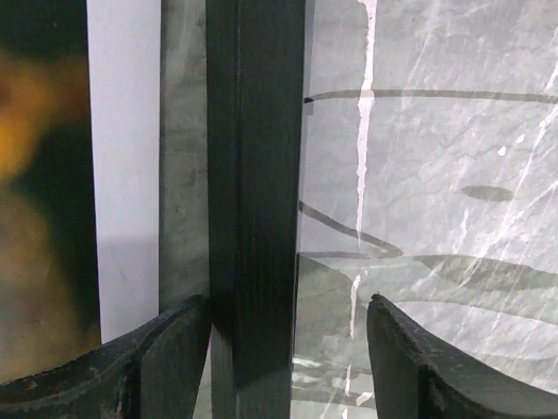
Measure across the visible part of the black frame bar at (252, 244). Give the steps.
Physical span ≈ 2.6 cm
Endpoints: (210, 244), (296, 244)
Span in pixels = 296 − 210 = 86 px
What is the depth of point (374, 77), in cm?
15.1
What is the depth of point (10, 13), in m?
0.101
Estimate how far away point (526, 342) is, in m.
0.251
